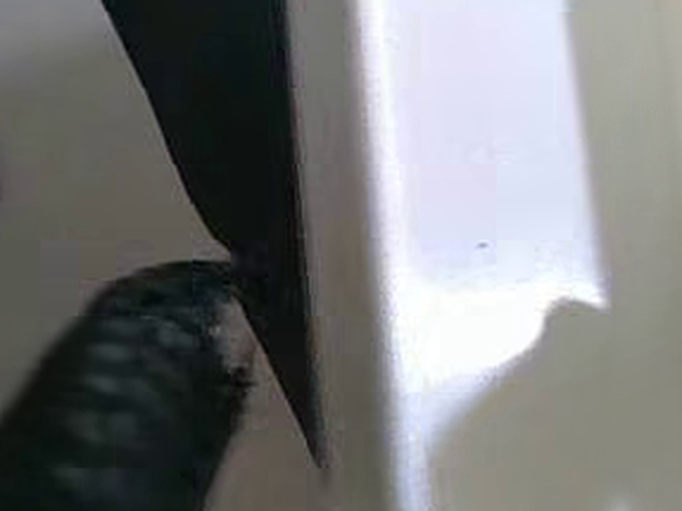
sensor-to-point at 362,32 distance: 4 inches
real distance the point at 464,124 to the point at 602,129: 1 inch
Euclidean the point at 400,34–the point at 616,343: 2 inches
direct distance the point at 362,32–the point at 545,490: 2 inches
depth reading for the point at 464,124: 5 inches
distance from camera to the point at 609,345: 5 inches
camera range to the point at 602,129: 5 inches
